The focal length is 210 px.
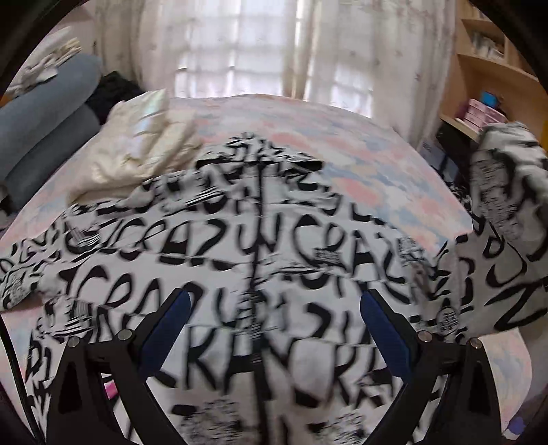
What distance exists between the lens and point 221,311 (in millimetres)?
236

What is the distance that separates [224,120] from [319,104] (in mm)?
626

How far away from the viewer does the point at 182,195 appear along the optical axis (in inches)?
13.95

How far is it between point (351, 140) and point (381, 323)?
2.471 ft

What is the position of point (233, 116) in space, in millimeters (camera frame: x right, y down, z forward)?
(-152, -450, 715)

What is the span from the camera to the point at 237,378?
0.604 feet

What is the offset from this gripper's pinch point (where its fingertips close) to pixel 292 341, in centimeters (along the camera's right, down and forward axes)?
(2.4, 9.4, 9.8)

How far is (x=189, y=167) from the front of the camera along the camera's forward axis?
45.7 cm

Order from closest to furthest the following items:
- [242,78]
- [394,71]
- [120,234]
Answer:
[120,234] < [394,71] < [242,78]

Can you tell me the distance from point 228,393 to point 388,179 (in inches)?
24.05

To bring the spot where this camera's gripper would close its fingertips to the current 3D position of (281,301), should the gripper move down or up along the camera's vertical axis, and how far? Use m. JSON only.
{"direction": "down", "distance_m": 0.051}

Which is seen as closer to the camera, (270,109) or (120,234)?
(120,234)

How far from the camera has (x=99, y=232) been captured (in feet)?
0.962

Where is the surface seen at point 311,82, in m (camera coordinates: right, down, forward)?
(0.228, -0.903, 1.016)

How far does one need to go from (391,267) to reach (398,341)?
0.957 ft

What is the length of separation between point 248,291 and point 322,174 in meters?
0.356

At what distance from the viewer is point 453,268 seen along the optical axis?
287mm

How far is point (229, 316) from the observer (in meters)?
0.233

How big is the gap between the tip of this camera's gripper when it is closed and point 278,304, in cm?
13.3

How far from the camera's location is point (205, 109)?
0.794m

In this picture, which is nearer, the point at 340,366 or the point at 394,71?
the point at 340,366

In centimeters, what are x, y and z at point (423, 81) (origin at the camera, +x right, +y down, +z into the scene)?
(84.5, -85.5, 72.3)

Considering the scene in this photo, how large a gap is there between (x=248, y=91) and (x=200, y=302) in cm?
128.1

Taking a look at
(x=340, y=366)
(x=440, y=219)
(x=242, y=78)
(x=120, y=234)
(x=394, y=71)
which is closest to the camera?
(x=340, y=366)

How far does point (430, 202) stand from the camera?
0.479 meters

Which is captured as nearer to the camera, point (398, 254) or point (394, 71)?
point (398, 254)

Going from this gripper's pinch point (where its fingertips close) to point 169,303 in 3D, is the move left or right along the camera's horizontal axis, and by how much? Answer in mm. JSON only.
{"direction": "left", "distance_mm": 50}
